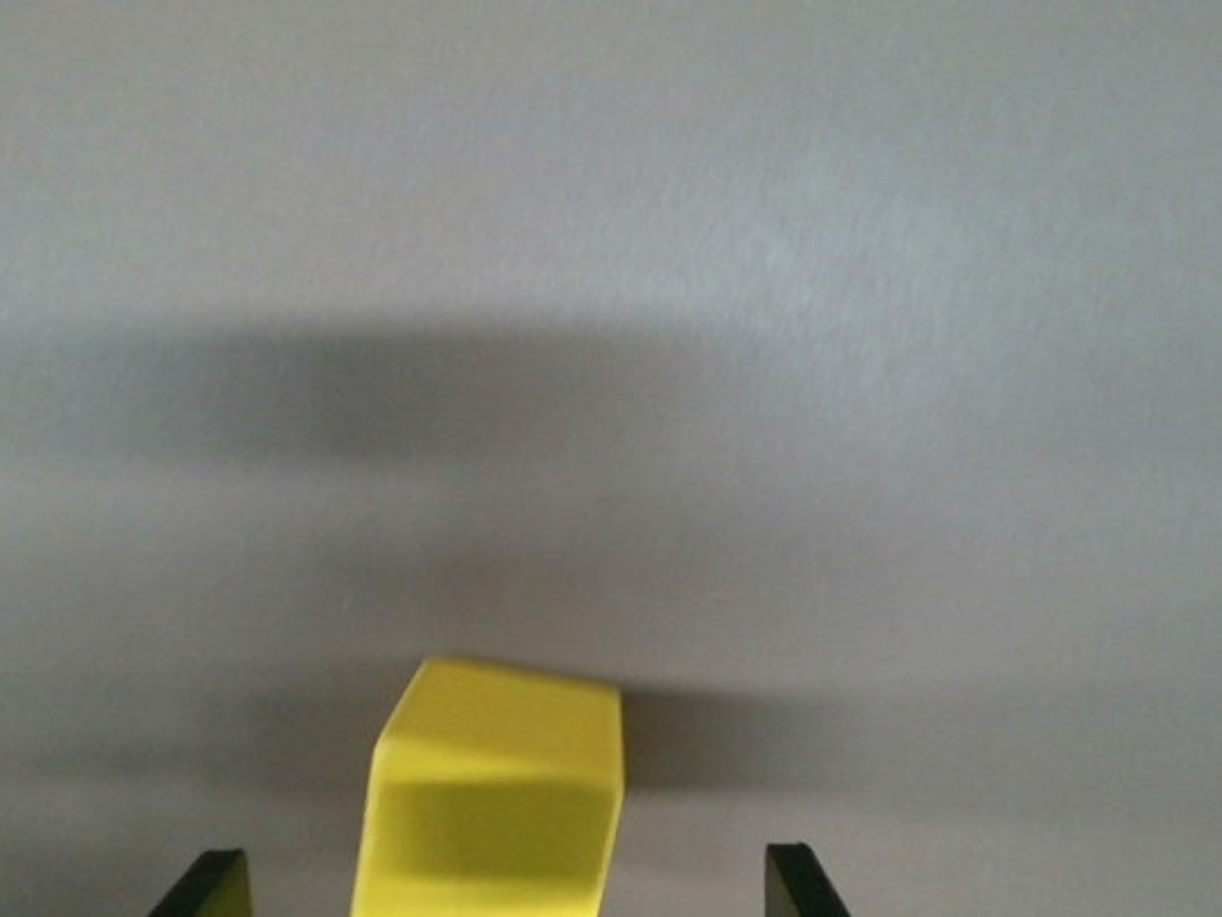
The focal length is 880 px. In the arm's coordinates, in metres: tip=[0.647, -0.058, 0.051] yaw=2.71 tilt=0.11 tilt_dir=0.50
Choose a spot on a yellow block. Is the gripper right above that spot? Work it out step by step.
Yellow block: at (494, 802)
Going straight down, the gripper lands at: (517, 827)
Error right in the picture ≈ -0.005 m
Error up in the picture ≈ 0.006 m
Picture right, in the arm's axes = (cos(yaw), sin(yaw)) = (cos(2.71), sin(2.71)) = (-0.908, 0.418)
Picture up, in the arm's axes = (-sin(yaw), cos(yaw)) = (-0.418, -0.908)
Move = error right × picture right + error up × picture up = -0.005 × (-0.908, 0.418) + 0.006 × (-0.418, -0.908) = (0.002, -0.008) m
Target = tip + move = (0.647, -0.058) + (0.002, -0.008) = (0.649, -0.066) m
Distance to move = √(0.002² + (-0.008)²) = 0.008 m
Lined up (within 0.02 m)? 0.008 < 0.02, so yes
